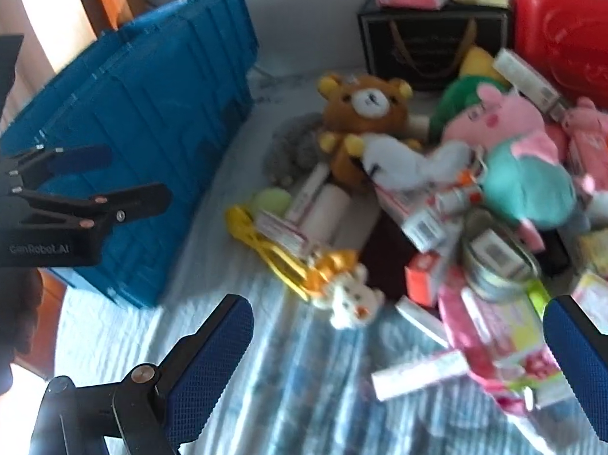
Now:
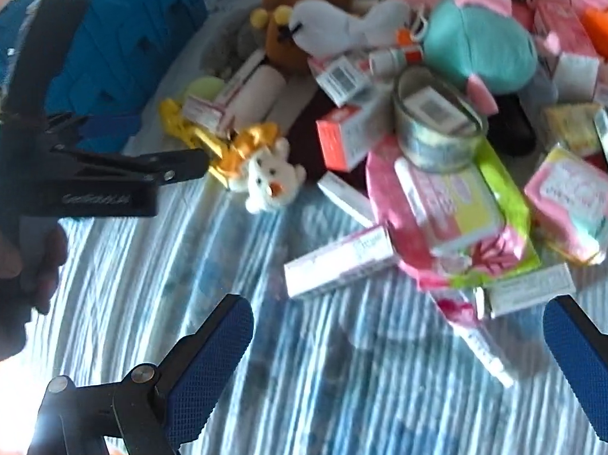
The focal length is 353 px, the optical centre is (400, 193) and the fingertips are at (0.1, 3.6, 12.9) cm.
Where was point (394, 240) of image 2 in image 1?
[465, 356]
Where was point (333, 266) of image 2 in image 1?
[418, 378]
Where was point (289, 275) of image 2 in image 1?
[377, 382]
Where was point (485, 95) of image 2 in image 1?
[534, 235]
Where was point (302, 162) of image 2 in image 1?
[380, 286]
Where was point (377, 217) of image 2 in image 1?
[450, 338]
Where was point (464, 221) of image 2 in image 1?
[518, 340]
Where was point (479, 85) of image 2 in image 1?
[530, 227]
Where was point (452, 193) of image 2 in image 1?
[509, 319]
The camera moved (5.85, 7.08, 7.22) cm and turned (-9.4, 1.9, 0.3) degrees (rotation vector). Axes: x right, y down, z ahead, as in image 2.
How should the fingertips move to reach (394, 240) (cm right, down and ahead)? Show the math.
Match in image 1: (465, 356)
Lens distortion: too large to triangulate
Depth by eye ≈ 26.7 cm
Right of the camera = (x − centre x) × depth / focal length = (394 − 400) × 26.7 / 353 = -0.5 cm
Down from the camera = (y − centre y) × depth / focal length = (240 − 193) × 26.7 / 353 = 3.6 cm
From the fingertips = (right, down, depth) − fingertips = (-0.5, 3.6, 26.7) − (0.1, 3.6, 12.9) = (-0.6, 0.0, 13.8) cm
Would closing now pinch that exact spot? no
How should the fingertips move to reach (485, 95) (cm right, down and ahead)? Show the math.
Match in image 1: (534, 235)
Lens distortion: too large to triangulate
Depth by eye ≈ 29.0 cm
Right of the camera ≈ 7.3 cm
Down from the camera ≈ -8.5 cm
From the fingertips = (right, down, depth) − fingertips = (7.3, -8.5, 29.0) − (0.1, 3.6, 12.9) = (7.2, -12.1, 16.1) cm
Would closing now pinch that exact spot? no
